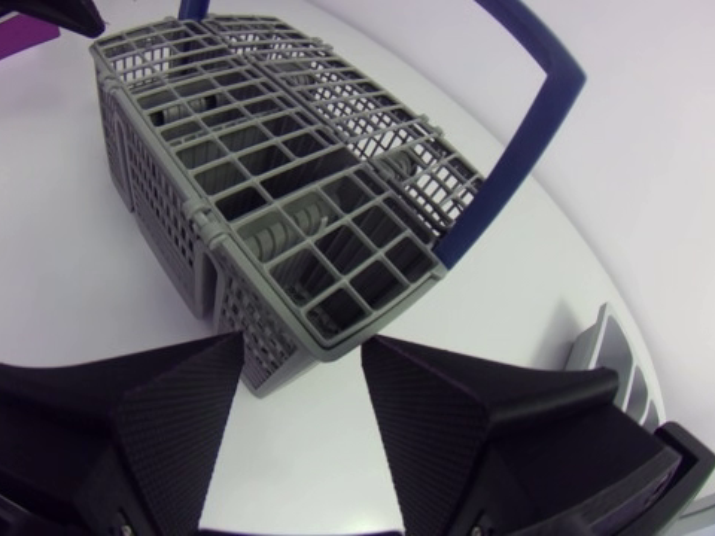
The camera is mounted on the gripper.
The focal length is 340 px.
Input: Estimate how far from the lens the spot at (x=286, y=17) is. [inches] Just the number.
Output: 20.2
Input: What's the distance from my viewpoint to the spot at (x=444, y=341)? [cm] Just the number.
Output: 26.8
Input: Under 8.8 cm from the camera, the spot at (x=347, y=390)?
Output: no
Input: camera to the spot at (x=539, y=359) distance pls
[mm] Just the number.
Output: 308
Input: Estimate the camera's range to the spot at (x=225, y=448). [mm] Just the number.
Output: 164
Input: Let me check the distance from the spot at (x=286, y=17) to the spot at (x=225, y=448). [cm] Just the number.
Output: 68.6
